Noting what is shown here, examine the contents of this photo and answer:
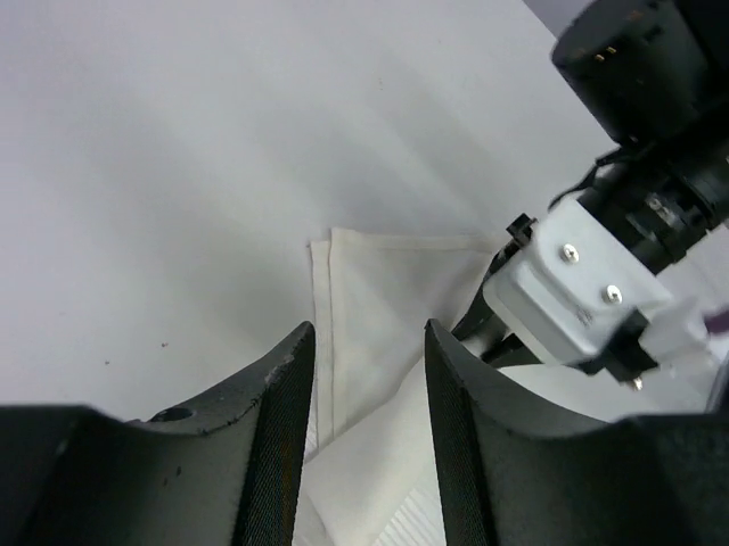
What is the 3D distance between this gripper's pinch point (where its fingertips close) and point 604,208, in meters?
0.14

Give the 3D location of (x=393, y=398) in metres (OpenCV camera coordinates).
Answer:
(0.015, 0.081, 0.293)

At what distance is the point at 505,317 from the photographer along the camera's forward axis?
0.17 meters

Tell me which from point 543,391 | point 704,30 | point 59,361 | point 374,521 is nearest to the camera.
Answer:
point 704,30

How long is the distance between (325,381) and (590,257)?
0.586 ft

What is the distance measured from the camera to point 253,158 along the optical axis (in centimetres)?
31.9

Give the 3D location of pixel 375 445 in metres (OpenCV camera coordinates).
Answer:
(0.003, 0.106, 0.277)

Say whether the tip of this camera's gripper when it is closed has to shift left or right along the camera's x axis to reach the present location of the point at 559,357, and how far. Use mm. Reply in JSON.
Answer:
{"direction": "right", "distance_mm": 69}

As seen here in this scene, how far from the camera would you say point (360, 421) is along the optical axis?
0.28m

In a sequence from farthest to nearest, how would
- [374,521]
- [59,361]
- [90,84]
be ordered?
[90,84] → [374,521] → [59,361]

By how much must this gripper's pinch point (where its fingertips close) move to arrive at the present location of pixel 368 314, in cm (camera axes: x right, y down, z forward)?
(0.0, 0.9, 15.9)

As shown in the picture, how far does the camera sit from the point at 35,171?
0.849 ft

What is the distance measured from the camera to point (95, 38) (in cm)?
30.6

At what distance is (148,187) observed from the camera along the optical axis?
0.28 metres

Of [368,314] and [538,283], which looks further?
[368,314]

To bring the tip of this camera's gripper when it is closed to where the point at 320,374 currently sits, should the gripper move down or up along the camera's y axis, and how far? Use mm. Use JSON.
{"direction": "down", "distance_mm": 44}

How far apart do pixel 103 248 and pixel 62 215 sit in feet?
0.10

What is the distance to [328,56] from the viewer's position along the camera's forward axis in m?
0.39

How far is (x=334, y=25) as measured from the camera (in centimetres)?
40.3

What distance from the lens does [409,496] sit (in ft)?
0.90

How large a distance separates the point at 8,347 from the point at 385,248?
0.23 metres

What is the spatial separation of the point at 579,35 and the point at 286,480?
0.20 meters

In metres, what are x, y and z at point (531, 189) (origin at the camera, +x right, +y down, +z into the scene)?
(0.153, -0.082, 0.423)

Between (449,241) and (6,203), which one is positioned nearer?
(6,203)

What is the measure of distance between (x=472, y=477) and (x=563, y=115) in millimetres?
504

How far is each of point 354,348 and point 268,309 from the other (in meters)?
0.06

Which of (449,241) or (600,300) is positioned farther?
(449,241)
